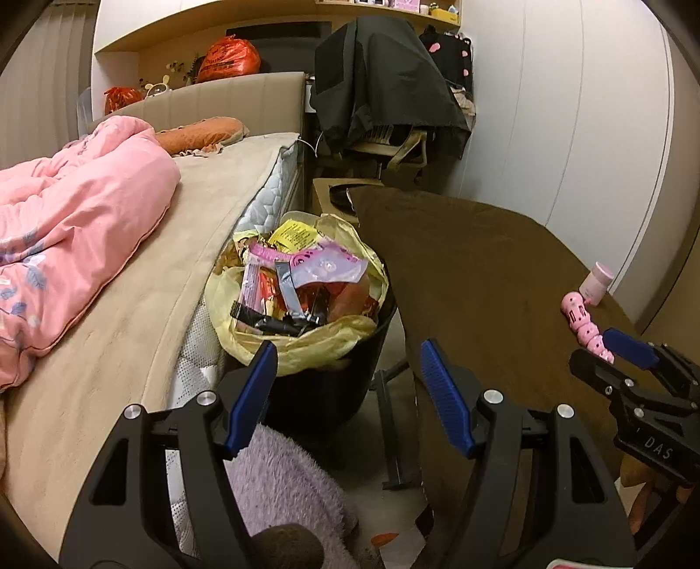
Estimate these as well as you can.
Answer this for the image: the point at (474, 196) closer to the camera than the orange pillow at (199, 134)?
no
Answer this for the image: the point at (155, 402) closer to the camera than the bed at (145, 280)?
yes
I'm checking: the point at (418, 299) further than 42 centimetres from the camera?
no
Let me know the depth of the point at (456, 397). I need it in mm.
about 76 millimetres
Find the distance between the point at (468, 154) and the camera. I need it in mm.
about 1324 millimetres
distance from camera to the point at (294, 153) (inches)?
about 39.8 inches
